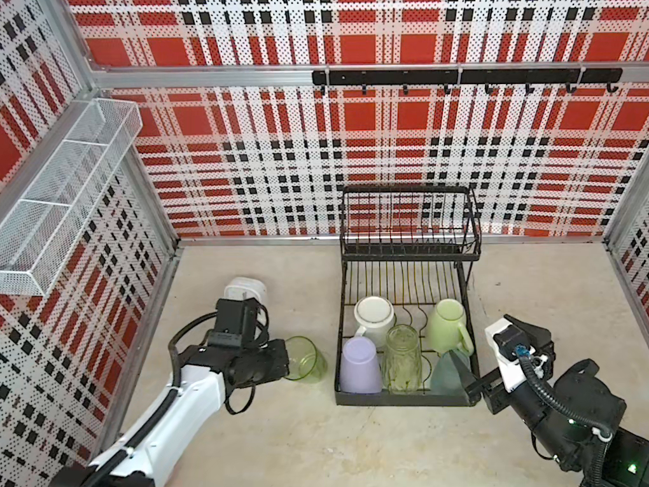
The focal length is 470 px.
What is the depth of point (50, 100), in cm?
82.5
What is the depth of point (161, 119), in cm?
100.6
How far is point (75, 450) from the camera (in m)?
0.886
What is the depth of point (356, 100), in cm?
98.5
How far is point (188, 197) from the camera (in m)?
1.177
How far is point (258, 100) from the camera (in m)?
0.974
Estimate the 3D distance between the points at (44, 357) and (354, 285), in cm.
61.6
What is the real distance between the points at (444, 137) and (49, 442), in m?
0.980
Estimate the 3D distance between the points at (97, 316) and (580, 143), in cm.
111.8
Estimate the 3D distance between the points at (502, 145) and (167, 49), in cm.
72.8
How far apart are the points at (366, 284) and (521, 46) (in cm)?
58.6
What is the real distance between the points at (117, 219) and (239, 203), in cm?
28.7
